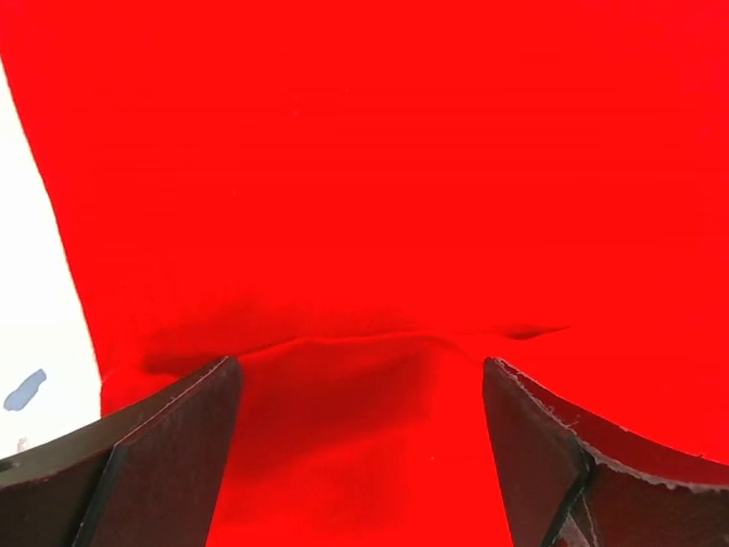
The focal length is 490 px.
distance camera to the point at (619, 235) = 8 in
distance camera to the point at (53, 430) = 6 in
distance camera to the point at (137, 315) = 6 in
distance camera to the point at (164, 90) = 6 in
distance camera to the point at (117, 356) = 6 in
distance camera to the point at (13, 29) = 6 in
